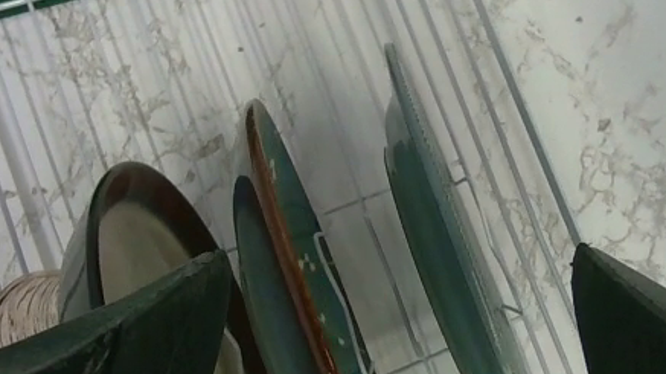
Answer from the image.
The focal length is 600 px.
- left or right the dark teal plate at pixel (313, 350): Left
